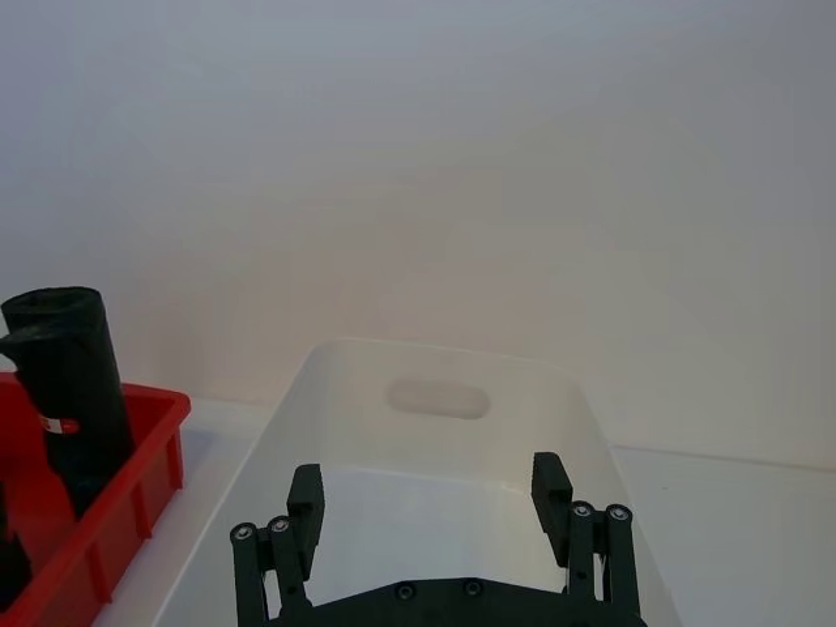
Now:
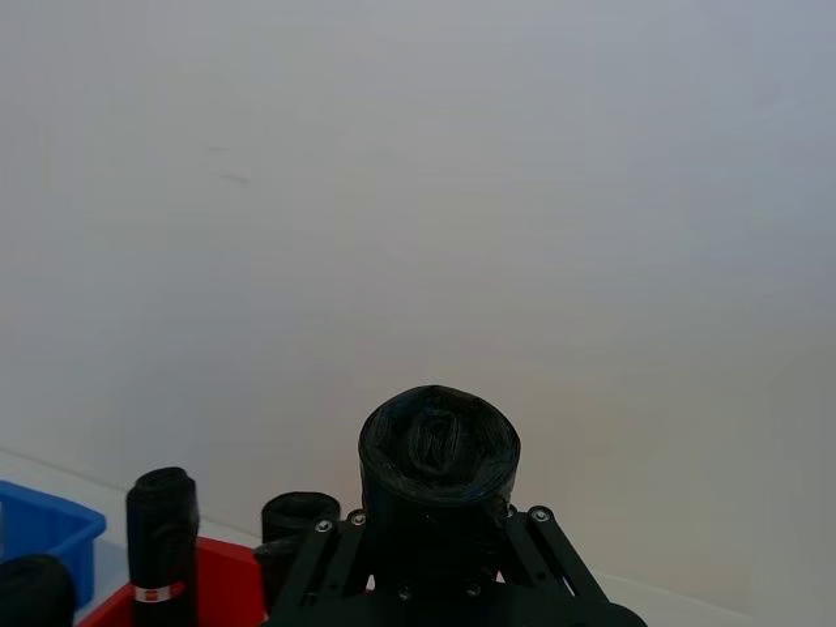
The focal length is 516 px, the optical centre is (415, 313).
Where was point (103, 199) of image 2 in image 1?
out of view
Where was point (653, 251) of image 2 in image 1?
[414, 19]
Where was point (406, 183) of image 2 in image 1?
out of view
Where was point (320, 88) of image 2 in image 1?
out of view
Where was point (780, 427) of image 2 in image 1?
[535, 193]
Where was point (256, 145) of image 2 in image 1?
out of view
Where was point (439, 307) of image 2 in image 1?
[208, 99]
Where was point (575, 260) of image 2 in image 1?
[340, 34]
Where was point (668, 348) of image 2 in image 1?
[436, 124]
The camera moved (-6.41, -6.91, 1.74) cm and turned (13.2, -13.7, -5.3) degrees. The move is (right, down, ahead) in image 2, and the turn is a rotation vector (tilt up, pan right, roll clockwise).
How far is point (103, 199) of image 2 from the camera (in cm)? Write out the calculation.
Same point in image 1: out of view, so can't triangulate
Depth ≈ 49.4 cm
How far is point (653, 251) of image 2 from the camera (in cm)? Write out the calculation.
Same point in image 1: (414, 19)
Lens distortion: small
With the camera's turn undone = (414, 19) rotated by (-13.2, 13.7, 5.3) degrees = (555, 161)
Shift in x = 555 - 653 = -98 px
Pixels from centre = 555 - 415 = 140 px
Depth = (focal length · move right - pixels from centre · move ahead) / shift = (516 · (-6.41) - 140 · 1.74) / (-98) = (-3307.56 - 243.6) / (-98) = -3551.16 / (-98) = 36.2 cm
